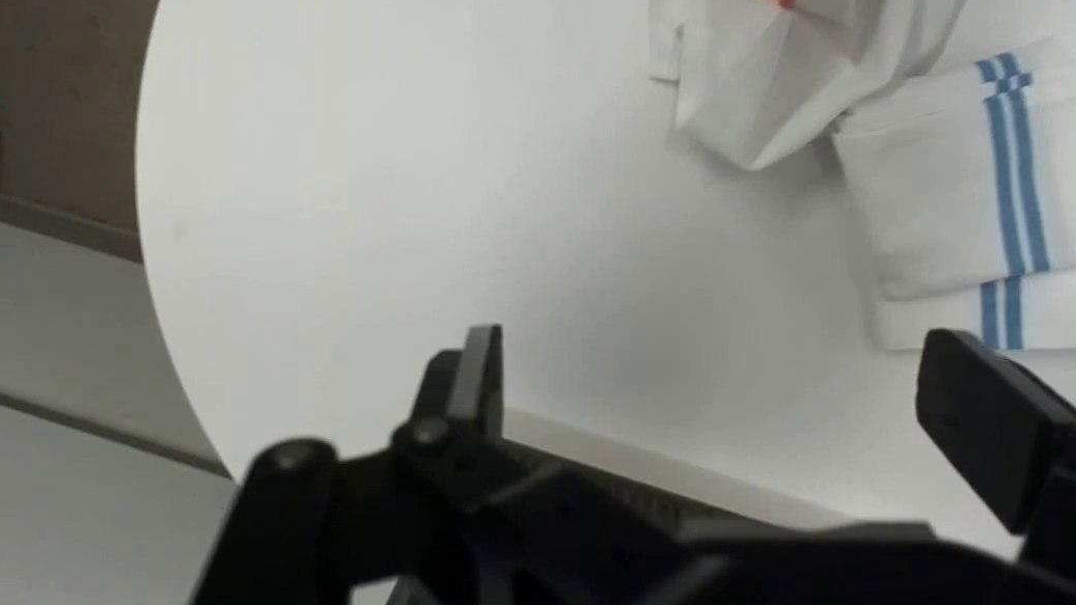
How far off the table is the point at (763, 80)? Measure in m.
0.11

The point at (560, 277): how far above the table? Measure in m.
0.00

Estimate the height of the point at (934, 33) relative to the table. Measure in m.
0.02

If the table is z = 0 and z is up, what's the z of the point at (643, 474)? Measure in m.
0.03

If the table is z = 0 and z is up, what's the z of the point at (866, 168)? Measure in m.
0.05

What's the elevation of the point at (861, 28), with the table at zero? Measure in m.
0.04

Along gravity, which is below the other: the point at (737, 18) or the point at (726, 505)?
point at (726, 505)

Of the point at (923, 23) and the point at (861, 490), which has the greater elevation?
point at (923, 23)

